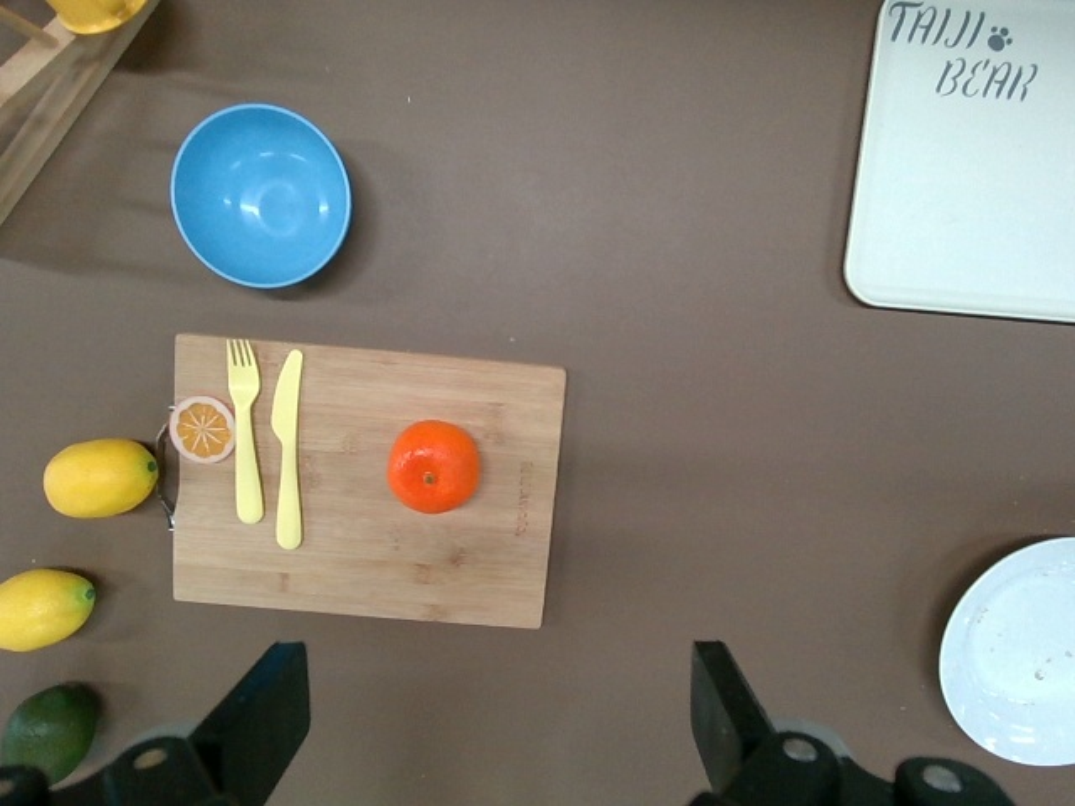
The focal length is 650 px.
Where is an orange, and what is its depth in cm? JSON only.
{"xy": [434, 462], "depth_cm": 50.7}
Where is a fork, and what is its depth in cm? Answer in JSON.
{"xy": [244, 378], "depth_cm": 54.4}
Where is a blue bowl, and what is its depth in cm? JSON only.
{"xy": [259, 180], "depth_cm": 52.9}
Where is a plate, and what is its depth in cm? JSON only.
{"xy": [1010, 633], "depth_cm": 60.7}
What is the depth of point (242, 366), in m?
0.543
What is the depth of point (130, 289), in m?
0.549
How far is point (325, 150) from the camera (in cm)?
50.1
